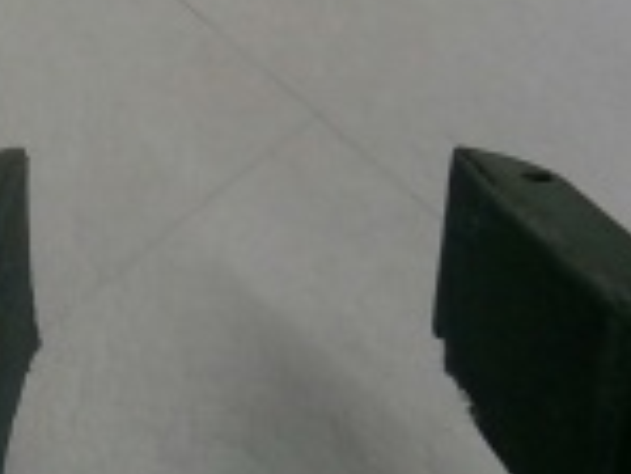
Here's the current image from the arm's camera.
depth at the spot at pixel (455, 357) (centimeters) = 10.3
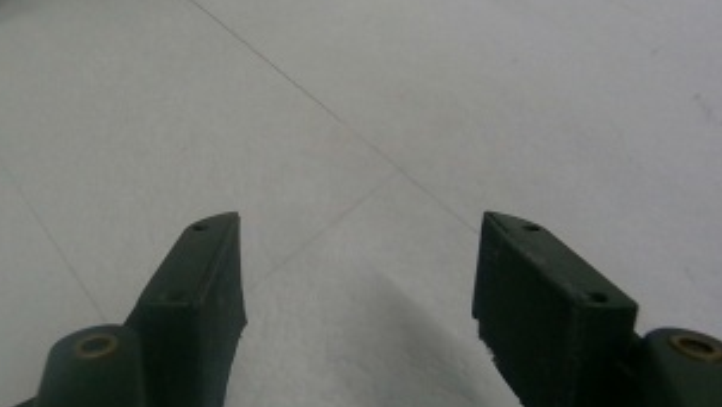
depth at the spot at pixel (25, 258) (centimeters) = 14.5
